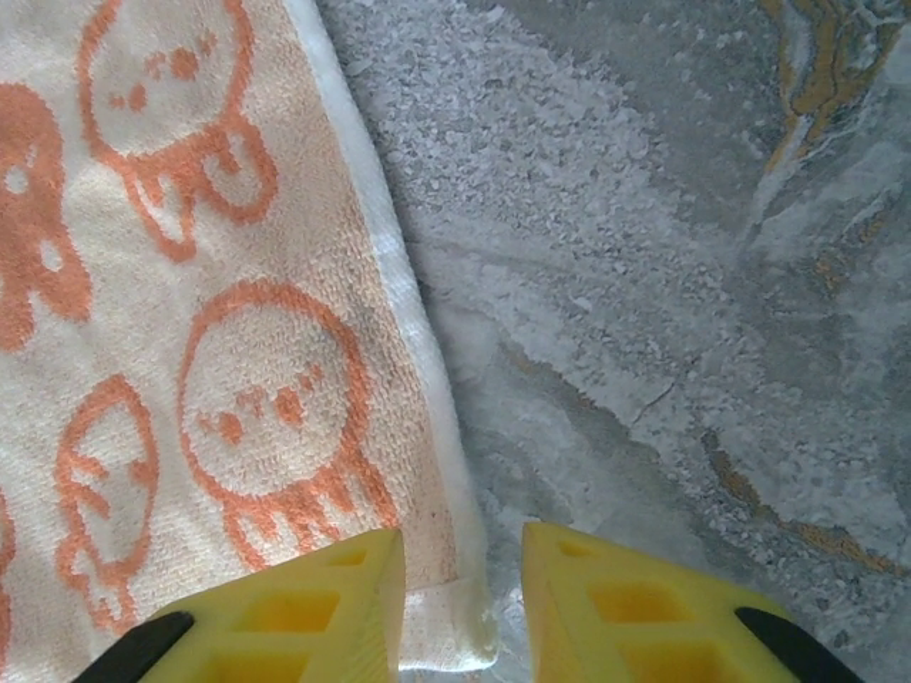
- range to the towel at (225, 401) (mm): 129
- lateral and vertical end effector move to the towel (mm; positive means right and down): [-55, -4]
